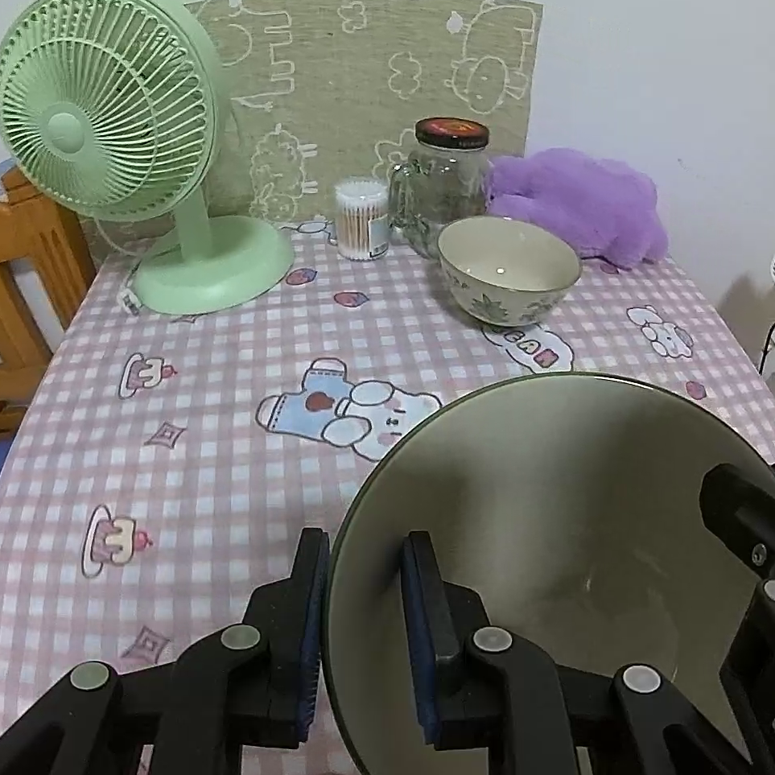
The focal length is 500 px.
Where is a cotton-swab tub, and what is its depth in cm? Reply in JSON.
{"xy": [361, 219], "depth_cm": 45.2}
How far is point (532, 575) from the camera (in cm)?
14.3
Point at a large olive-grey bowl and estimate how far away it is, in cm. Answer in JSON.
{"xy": [558, 545], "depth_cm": 14.1}
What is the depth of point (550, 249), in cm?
40.2
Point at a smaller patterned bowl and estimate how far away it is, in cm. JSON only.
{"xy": [506, 271], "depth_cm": 42.3}
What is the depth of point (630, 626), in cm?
13.4
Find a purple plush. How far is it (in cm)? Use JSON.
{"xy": [583, 207], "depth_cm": 45.3}
